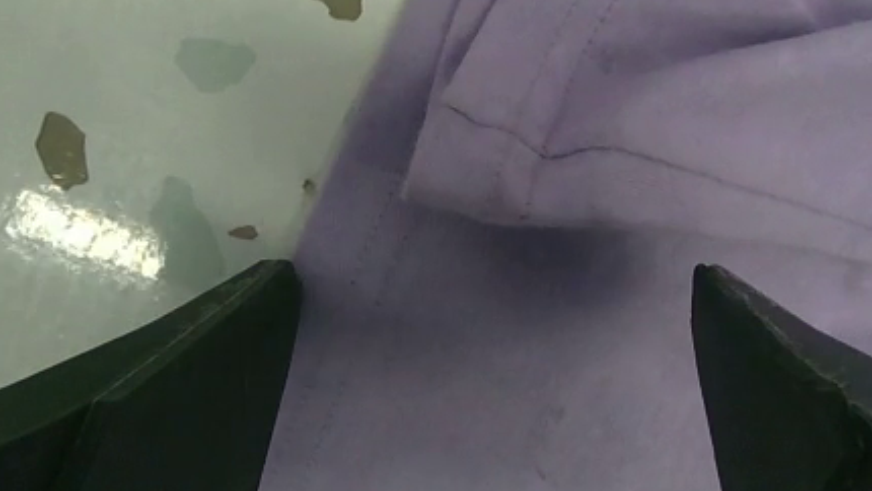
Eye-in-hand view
[INFO] the folded sleeve hem @ <544, 92> forward distance from tips along the gripper's axis: 3.3 cm
[INFO] L/R of the folded sleeve hem @ <544, 92> w.r.t. gripper: right
